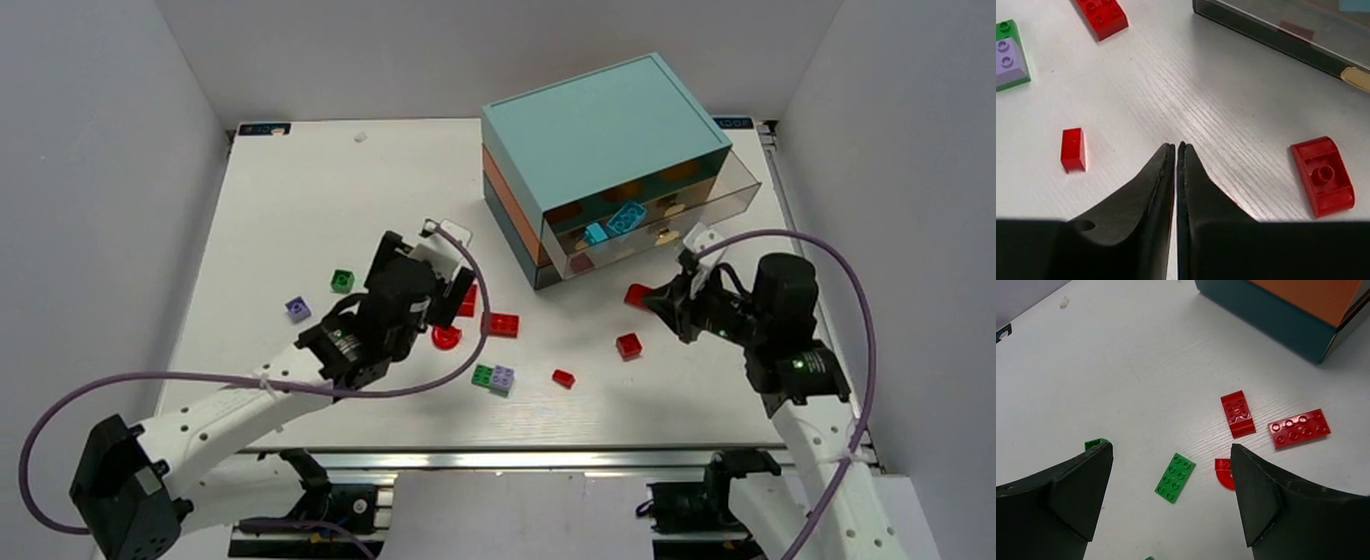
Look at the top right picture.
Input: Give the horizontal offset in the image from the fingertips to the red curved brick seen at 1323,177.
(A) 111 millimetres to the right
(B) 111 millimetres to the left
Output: (A)
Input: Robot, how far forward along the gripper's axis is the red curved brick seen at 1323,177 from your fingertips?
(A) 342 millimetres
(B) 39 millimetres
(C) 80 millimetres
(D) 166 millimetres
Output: (C)
